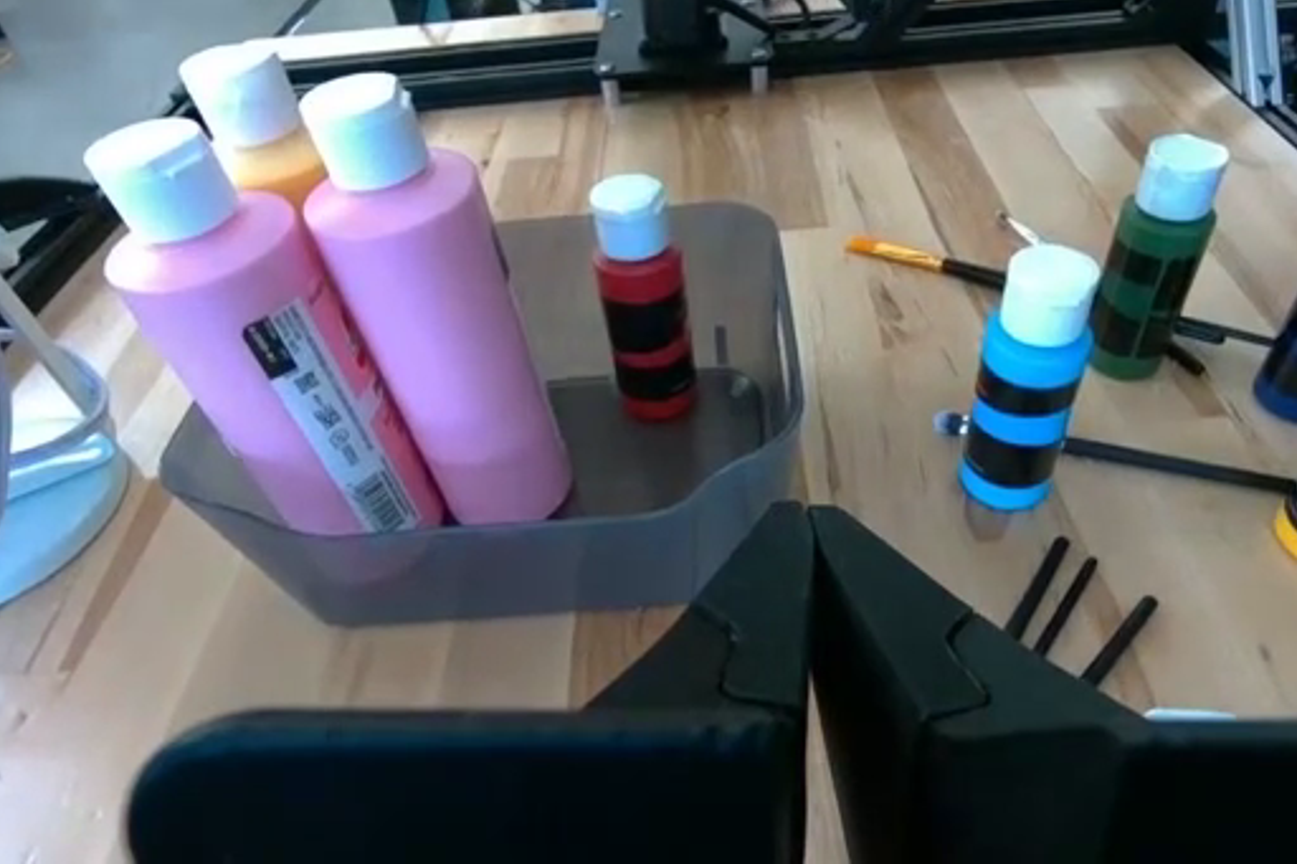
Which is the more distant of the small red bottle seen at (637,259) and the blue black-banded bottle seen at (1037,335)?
the small red bottle
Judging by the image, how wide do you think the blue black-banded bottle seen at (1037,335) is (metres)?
0.031 metres
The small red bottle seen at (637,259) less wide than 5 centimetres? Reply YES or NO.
YES
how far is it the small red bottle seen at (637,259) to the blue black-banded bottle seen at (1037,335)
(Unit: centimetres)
13.9 centimetres
